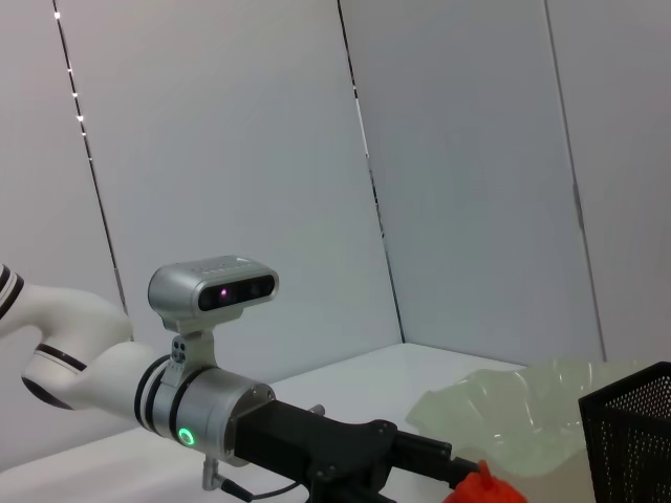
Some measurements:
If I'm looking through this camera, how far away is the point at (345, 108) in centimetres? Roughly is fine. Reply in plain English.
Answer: Looking through the camera, the point at (345, 108) is about 101 cm away.
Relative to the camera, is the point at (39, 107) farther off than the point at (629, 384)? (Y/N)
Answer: Y
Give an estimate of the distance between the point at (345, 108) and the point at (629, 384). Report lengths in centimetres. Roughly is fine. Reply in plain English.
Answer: distance from the point at (345, 108) to the point at (629, 384) is roughly 73 cm
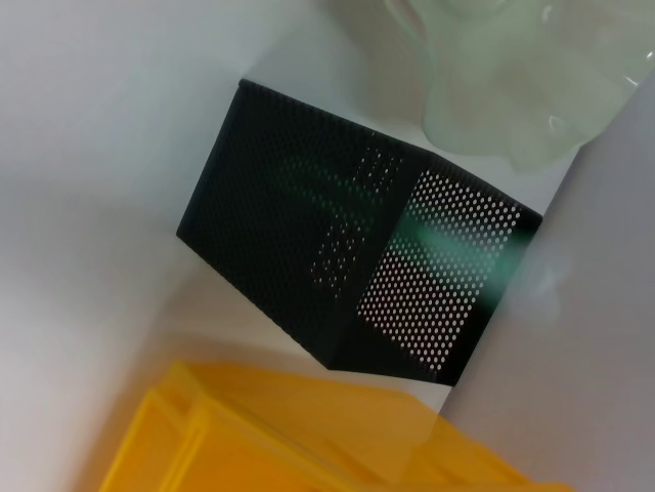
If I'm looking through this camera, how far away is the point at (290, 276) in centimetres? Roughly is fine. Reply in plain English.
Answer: Looking through the camera, the point at (290, 276) is about 21 cm away.
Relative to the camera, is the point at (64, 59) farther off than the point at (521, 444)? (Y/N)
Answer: N
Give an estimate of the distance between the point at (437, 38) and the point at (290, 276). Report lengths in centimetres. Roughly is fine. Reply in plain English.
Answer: distance from the point at (437, 38) to the point at (290, 276) is roughly 16 cm
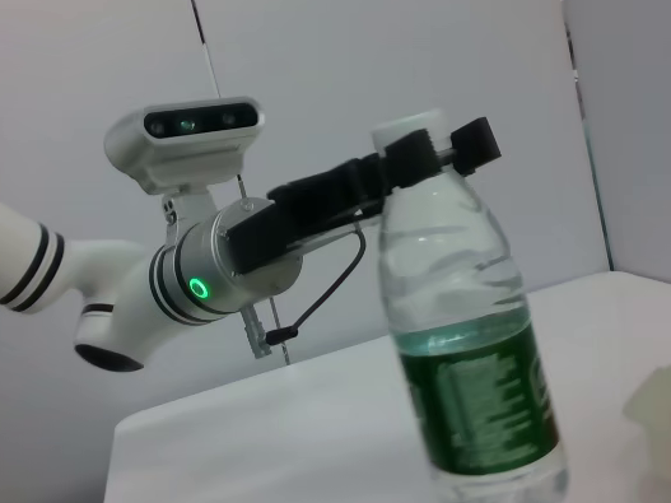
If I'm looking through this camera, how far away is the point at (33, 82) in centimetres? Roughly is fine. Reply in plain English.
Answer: Looking through the camera, the point at (33, 82) is about 80 cm away.
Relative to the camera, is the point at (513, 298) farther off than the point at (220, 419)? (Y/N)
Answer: N
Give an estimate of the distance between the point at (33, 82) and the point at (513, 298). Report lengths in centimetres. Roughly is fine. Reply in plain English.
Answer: distance from the point at (33, 82) to the point at (513, 298) is roughly 62 cm
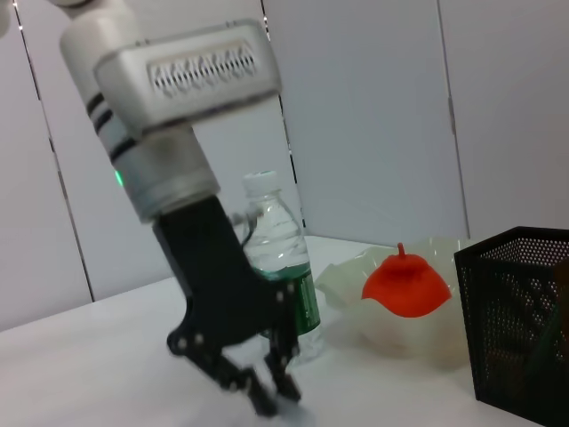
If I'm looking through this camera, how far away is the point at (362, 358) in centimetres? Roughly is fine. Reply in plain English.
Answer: Looking through the camera, the point at (362, 358) is about 49 cm away.
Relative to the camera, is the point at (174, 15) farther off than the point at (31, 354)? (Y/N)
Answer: Y
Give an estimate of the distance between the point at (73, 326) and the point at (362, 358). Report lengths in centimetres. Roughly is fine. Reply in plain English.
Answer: distance from the point at (73, 326) to the point at (362, 358) is roughly 46 cm
